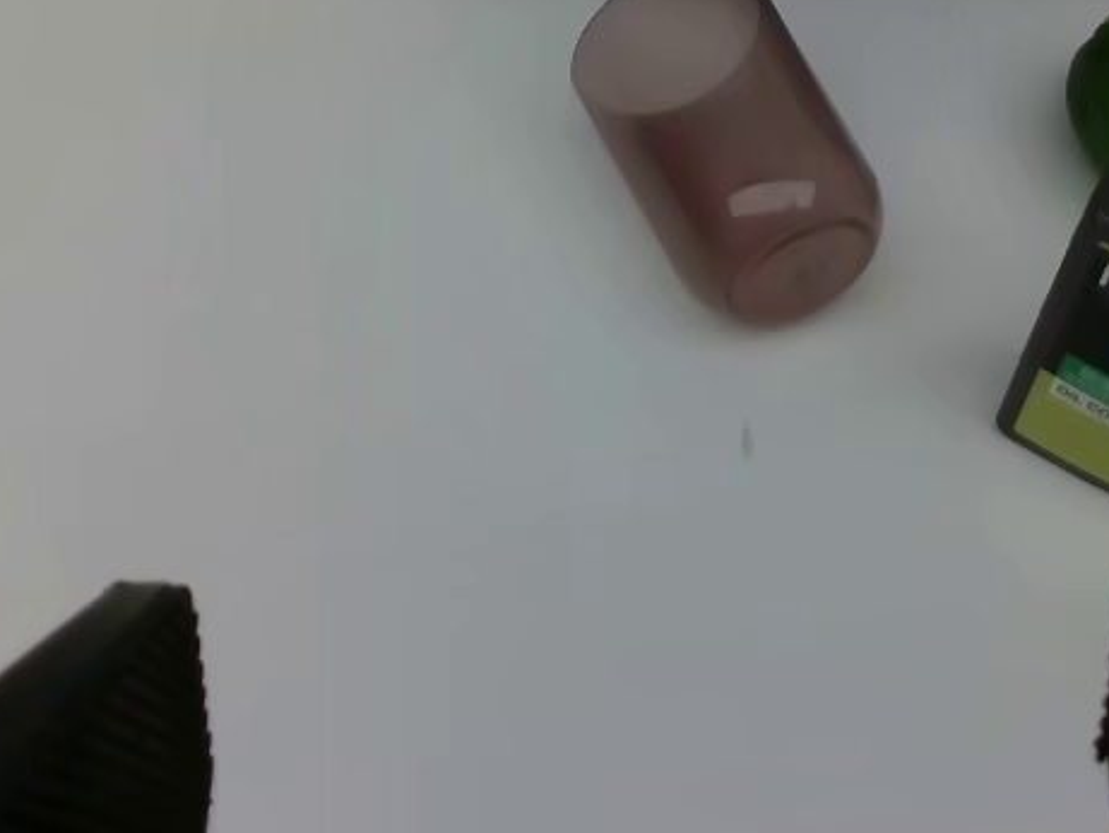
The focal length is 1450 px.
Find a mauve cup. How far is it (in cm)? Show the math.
Location: (751, 181)
Edges: (638, 196), (821, 91)
Size in the image = √((821 − 638)² + (196 − 91)²) = 211 px
True size ≈ 6.3 cm
Depth = focal length × true size ÷ size in the image = 1450 × 6.3 ÷ 211 = 43.3 cm
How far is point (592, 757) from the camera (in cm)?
36.7
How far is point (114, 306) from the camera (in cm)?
44.4
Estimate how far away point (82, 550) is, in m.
0.40
